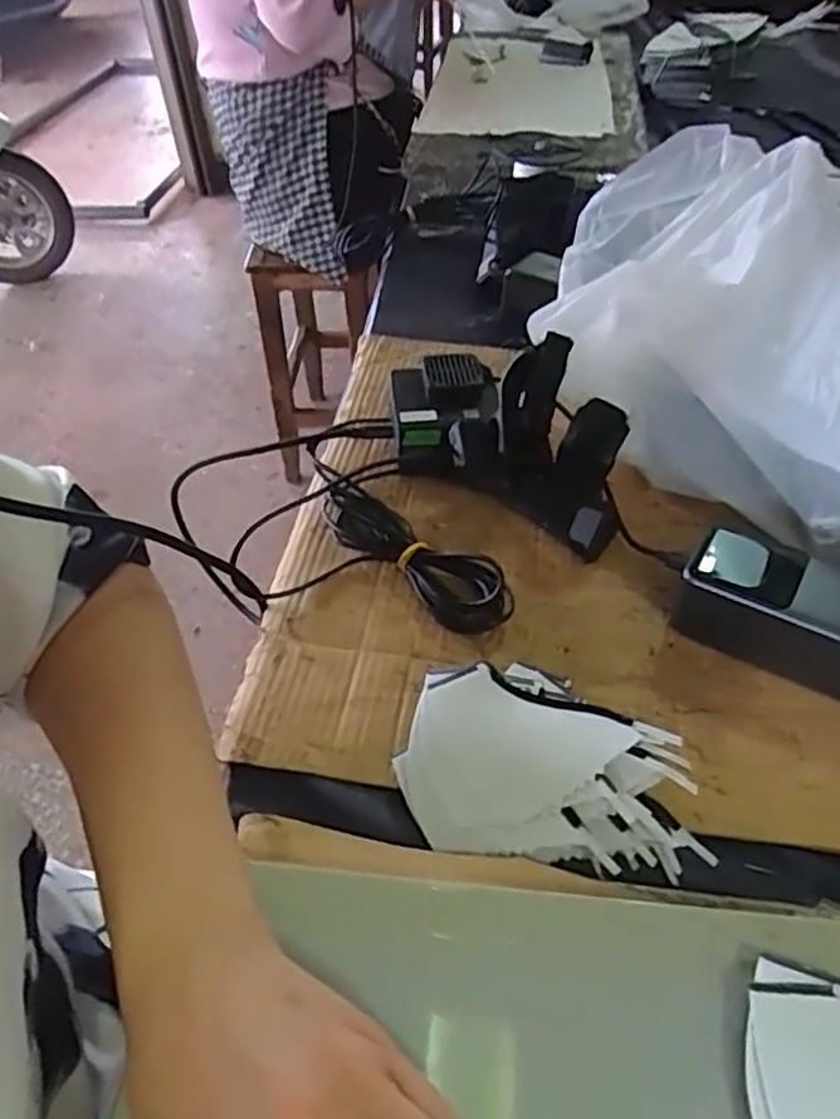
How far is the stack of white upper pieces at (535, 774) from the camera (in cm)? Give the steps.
Edges: (406, 746), (696, 790)
Real span: about 13.9 cm
Span in pixels = sqrt((696 - 406)^2 + (790 - 746)^2) = 293 px
Focal length: about 740 px
Distance from the camera = focal length * real span / span in pixels = 740 * 13.9 / 293 = 35.1 cm
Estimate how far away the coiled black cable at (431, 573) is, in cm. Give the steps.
Edges: (324, 513), (511, 615)
Real span: about 13.4 cm
Span in pixels = sqrt((511 - 324)^2 + (615 - 513)^2) = 213 px
Distance from the camera = focal length * real span / span in pixels = 740 * 13.4 / 213 = 46.6 cm
